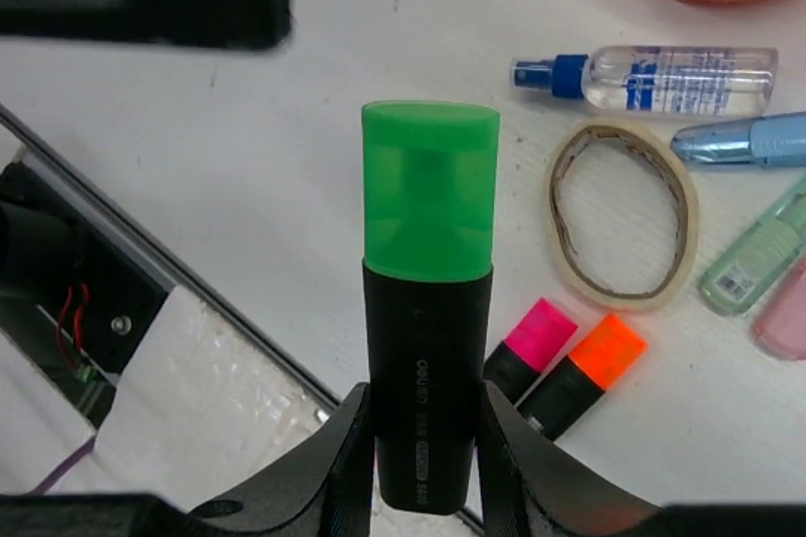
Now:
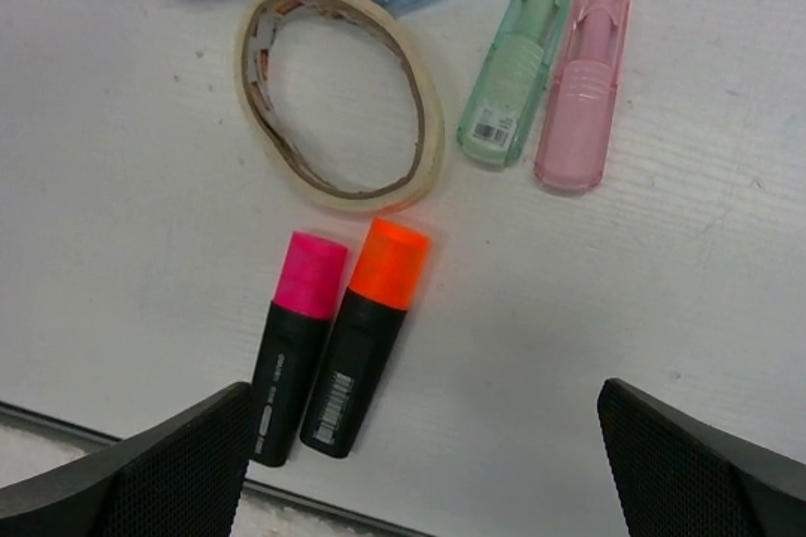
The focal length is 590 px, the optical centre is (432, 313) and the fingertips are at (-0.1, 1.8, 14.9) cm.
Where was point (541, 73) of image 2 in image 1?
[790, 256]
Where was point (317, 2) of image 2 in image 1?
[630, 139]
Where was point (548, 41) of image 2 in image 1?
out of view
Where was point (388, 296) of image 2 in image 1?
[596, 374]
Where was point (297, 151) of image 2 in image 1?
[569, 238]
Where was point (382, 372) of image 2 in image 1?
[566, 429]
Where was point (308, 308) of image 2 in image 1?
[528, 356]
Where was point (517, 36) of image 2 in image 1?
[781, 222]
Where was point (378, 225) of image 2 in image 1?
[610, 319]
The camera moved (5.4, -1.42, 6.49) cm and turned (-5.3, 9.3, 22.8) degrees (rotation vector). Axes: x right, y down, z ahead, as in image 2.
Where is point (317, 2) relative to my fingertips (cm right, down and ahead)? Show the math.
In image 1: (630, 139)
Lens distortion: small
With the camera's turn undone = (630, 139) rotated by (5.3, -9.3, -22.8) degrees = (443, 40)
Shift in x = 443 - 317 = 126 px
Pixels from centre = 443 - 432 = 11 px
Depth = (focal length * move right - pixels from centre * move ahead) / shift = (590 * 5.4 - 11 * 6.49) / 126 = (3186 - 71.39) / 126 = 3114.61 / 126 = 24.7 cm
Right of the camera ≈ -4.9 cm
Down from the camera ≈ -13.2 cm
From the fingertips = (right, down, depth) - fingertips = (-4.9, -13.2, 24.7) - (-0.1, 1.8, 14.9) = (-4.8, -15.0, 9.8) cm
Between the fingers? no
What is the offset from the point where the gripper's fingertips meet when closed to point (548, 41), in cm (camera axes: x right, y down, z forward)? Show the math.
In image 1: out of view, so can't triangulate
Depth ≈ 22.9 cm
Right of the camera = (x - centre x) * depth / focal length = (548 - 432) * 22.9 / 590 = 4.5 cm
Down from the camera = (y - centre y) * depth / focal length = (41 - 313) * 22.9 / 590 = -10.6 cm
From the fingertips = (right, down, depth) - fingertips = (4.5, -10.6, 22.9) - (-0.1, 1.8, 14.9) = (4.6, -12.4, 8.0) cm
Between the fingers? no
